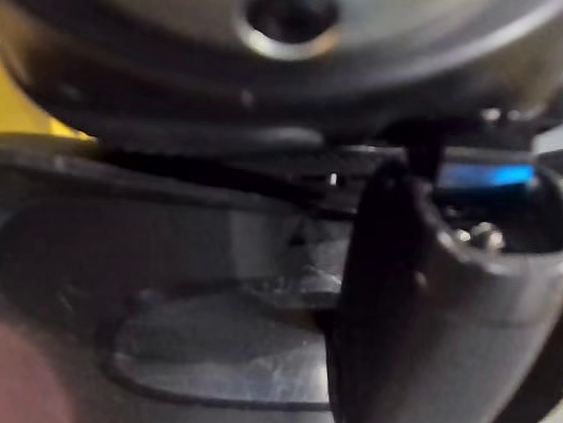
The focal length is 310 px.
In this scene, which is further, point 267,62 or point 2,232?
point 2,232

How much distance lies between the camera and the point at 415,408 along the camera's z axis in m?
0.061

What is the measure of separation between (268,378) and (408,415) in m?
0.046

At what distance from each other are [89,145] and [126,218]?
20 mm

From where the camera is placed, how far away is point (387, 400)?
0.063 metres

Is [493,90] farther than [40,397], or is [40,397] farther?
[40,397]

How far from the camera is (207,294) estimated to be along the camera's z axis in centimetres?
9.1

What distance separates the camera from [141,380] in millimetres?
89

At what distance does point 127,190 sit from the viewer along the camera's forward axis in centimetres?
8.2

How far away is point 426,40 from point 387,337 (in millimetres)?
50

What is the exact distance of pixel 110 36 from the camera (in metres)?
0.045

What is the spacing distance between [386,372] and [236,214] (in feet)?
0.179

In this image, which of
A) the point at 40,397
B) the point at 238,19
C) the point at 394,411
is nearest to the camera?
the point at 238,19

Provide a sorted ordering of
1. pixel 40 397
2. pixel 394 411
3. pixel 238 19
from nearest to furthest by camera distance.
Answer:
pixel 238 19
pixel 394 411
pixel 40 397

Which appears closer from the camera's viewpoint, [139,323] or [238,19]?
[238,19]

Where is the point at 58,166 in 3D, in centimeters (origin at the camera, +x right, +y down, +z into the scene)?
(-5.4, -1.1, 7.9)

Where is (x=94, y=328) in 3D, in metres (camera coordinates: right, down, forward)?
(-0.052, 0.033, 0.087)

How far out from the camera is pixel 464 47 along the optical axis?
42 millimetres

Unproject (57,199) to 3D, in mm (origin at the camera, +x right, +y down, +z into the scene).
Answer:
(-58, -3, 83)

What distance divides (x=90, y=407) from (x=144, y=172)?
69 millimetres

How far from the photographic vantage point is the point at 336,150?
59 millimetres

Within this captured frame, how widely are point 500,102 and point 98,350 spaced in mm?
108

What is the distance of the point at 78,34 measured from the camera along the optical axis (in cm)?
4.5
